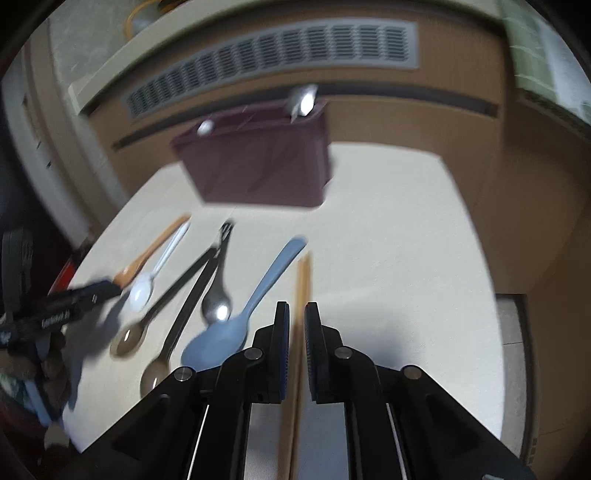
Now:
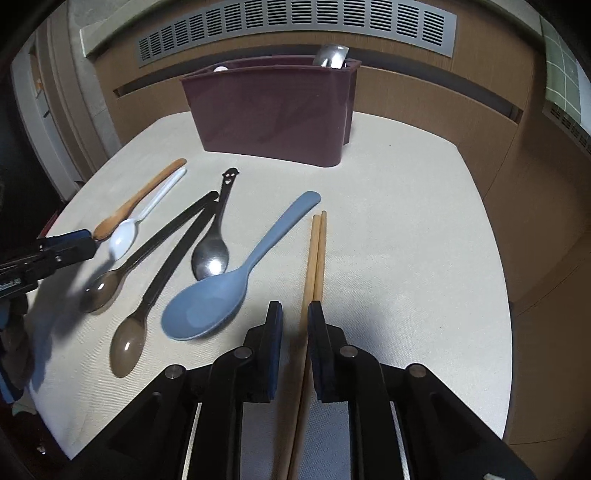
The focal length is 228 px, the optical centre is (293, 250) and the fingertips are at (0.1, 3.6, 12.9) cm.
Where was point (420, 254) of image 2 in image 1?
[402, 279]
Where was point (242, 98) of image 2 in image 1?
[226, 155]
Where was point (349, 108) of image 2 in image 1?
[324, 149]
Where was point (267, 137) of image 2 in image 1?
[256, 185]
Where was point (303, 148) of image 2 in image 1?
[288, 194]
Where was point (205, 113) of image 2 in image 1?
[198, 171]
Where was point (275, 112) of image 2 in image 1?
[259, 161]
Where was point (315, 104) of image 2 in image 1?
[292, 150]
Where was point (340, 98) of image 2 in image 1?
[312, 145]
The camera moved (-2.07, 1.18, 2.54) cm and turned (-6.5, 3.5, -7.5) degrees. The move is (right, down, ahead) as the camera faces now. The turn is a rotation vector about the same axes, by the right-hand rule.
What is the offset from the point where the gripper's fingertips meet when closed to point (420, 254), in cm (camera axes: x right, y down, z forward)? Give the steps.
Match in image 1: (402, 279)
Lens distortion: too large to triangulate
Estimated depth ≈ 15.7 cm
Right of the camera ≈ 9.8 cm
Down from the camera ≈ 0.3 cm
From the fingertips = (right, down, depth) - fingertips = (9.8, 0.3, 15.7) - (0.1, 3.6, 12.9) = (9.7, -3.3, 2.8) cm
Between the fingers? no
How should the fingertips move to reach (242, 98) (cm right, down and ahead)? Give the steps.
Match in image 1: (226, 155)
Lens distortion: too large to triangulate
Estimated depth ≈ 18.1 cm
Right of the camera ≈ -5.0 cm
Down from the camera ≈ -14.7 cm
From the fingertips = (right, down, depth) - fingertips = (-5.0, -14.7, 18.1) - (0.1, 3.6, 12.9) = (-5.1, -18.3, 5.2) cm
Between the fingers? no
